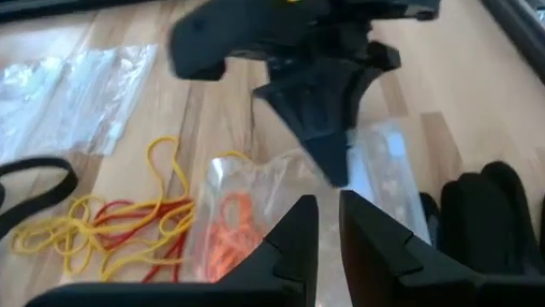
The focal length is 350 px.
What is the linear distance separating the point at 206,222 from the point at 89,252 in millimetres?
89

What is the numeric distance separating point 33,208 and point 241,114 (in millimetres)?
189

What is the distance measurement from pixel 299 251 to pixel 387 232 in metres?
0.021

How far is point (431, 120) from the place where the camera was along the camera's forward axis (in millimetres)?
291

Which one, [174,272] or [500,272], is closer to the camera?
[500,272]

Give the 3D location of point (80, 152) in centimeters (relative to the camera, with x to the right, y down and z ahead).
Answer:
(-17.9, -0.1, 33.6)

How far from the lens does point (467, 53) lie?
0.335m

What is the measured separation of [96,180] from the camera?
314 mm

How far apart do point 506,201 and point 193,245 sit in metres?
0.211

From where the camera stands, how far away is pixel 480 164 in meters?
0.257

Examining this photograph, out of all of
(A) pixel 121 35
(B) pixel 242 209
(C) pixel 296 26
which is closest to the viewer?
(C) pixel 296 26

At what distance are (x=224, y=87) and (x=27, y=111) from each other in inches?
8.55

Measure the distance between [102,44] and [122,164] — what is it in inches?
8.54

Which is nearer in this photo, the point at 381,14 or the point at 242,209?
the point at 381,14

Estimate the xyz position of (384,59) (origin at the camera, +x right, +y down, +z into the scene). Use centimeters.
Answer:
(8.5, -7.1, 25.6)

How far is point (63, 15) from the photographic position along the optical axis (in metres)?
0.523

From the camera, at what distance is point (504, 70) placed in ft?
1.024

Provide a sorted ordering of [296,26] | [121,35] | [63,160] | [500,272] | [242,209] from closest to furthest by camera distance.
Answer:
[296,26], [500,272], [242,209], [63,160], [121,35]

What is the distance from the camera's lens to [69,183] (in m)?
0.309

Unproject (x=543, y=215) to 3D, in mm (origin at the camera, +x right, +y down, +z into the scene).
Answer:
(173, 39, 210)

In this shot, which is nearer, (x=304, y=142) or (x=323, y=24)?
(x=323, y=24)

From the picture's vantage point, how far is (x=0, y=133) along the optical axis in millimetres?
372

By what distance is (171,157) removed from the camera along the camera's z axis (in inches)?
12.42
